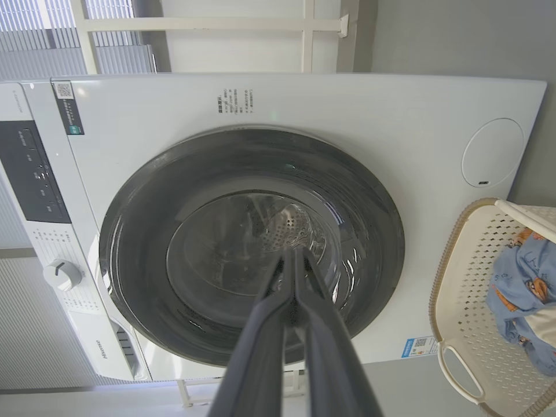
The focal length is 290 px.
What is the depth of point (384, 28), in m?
0.931
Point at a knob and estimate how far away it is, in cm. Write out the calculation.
Pixel: (62, 274)
Endpoints: (52, 261), (72, 289)
Span in the image = sqrt((72 - 52)^2 + (289 - 261)^2) = 34 px
Physical span: about 5.2 cm
Distance from the camera = focal length * physical span / span in the image = 290 * 5.2 / 34 = 44.4 cm
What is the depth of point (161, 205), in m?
0.384
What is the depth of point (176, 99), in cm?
35.5
